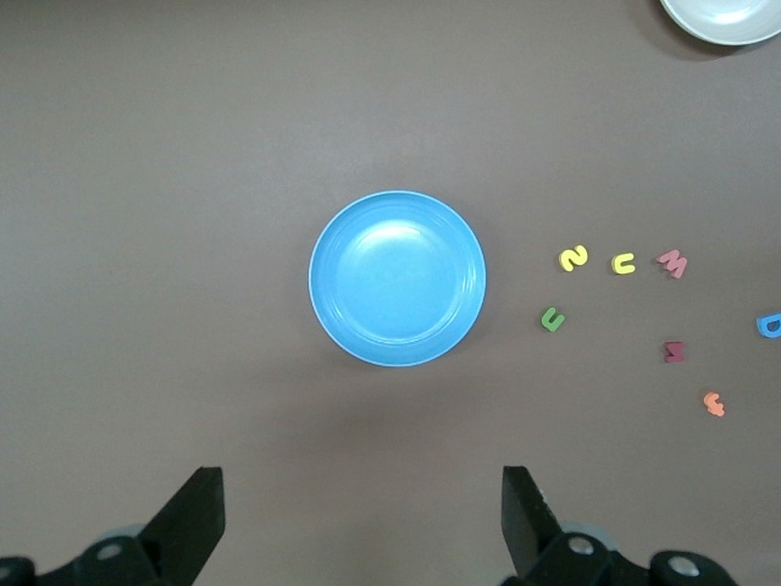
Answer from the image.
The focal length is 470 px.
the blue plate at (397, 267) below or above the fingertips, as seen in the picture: Above.
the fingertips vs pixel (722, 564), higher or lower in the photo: Higher.
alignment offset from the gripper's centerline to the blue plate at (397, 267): Right: 1.3 cm, then up: 6.3 cm.
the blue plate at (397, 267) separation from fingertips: 39.3 cm.
